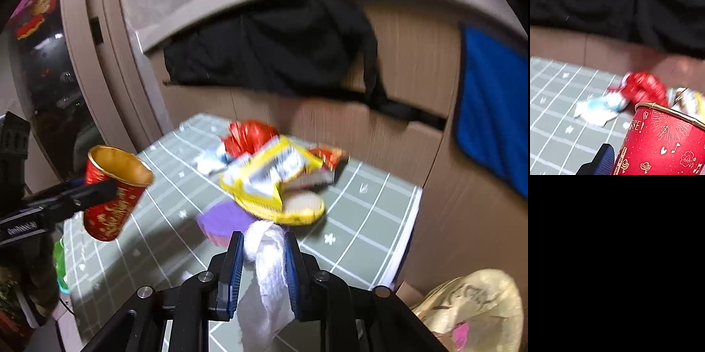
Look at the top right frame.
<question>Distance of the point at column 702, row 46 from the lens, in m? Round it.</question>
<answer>around 0.34 m</answer>
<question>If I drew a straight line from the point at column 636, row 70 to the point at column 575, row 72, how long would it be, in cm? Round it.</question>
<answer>around 15 cm</answer>
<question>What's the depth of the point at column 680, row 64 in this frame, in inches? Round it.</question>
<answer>around 15 in</answer>
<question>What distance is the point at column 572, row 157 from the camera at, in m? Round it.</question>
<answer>around 0.25 m</answer>
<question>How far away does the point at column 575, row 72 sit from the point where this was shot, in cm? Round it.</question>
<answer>around 44 cm</answer>
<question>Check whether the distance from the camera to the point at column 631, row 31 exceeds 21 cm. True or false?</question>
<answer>true</answer>
